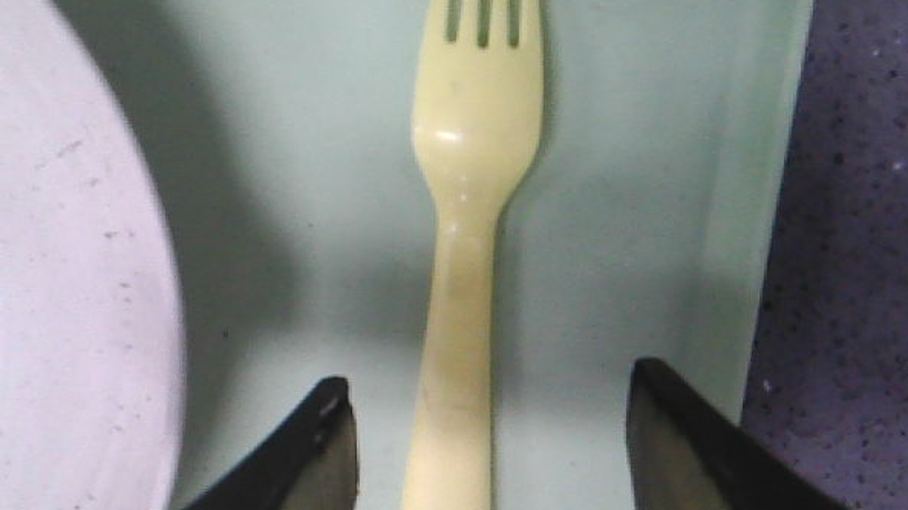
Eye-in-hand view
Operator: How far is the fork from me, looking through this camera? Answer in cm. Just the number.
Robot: 15.1
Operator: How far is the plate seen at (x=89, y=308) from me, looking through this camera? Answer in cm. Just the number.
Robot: 15.3
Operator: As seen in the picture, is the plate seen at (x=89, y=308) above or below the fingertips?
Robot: above
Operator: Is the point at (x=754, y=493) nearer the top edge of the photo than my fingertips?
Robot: no
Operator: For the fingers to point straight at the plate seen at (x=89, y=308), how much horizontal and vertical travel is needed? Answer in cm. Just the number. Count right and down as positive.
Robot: [-8.3, -0.1]
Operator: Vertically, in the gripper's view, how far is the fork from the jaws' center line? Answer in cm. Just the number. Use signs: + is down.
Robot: -4.5
